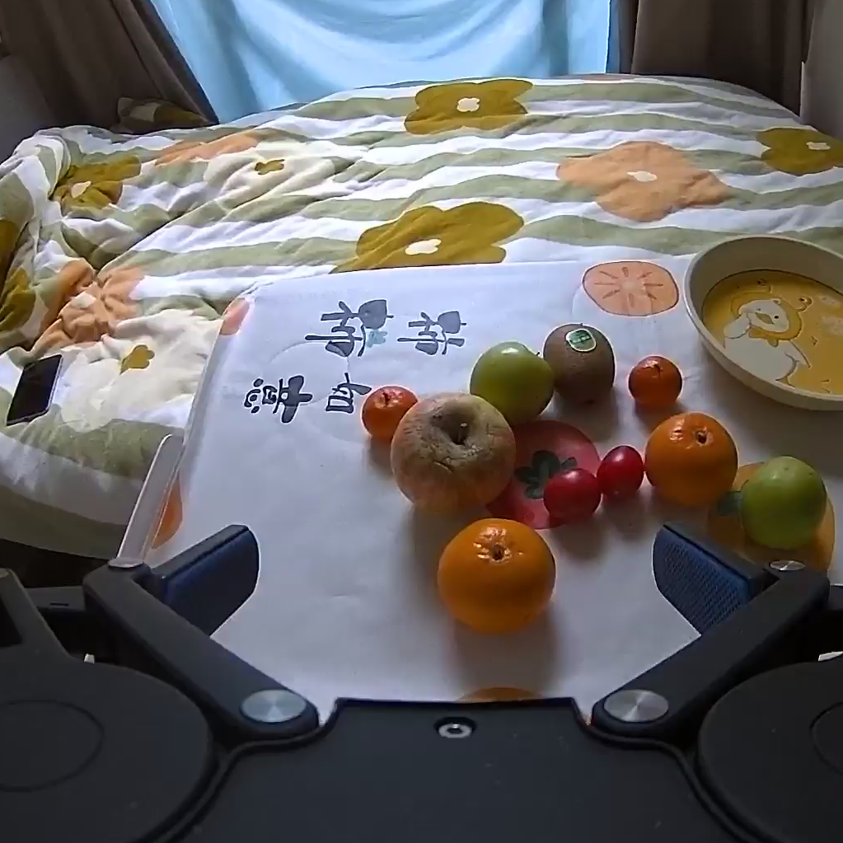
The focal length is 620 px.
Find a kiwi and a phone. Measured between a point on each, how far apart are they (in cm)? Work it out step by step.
Kiwi: pixel (578, 352), depth ≈ 40.3 cm
Phone: pixel (37, 381), depth ≈ 78.4 cm
Gap in the image plane ≈ 71.9 cm
Depth gap = 78.4 − 40.3 = 38.1 cm
Distance = √(gap in the image plane² + depth gap²) = √(71.9² + 38.1²) = 81.4 cm
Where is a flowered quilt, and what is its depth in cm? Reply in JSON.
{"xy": [110, 251], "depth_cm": 101.2}
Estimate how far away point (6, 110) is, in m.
1.16
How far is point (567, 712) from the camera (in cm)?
6.3
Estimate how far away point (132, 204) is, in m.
1.08
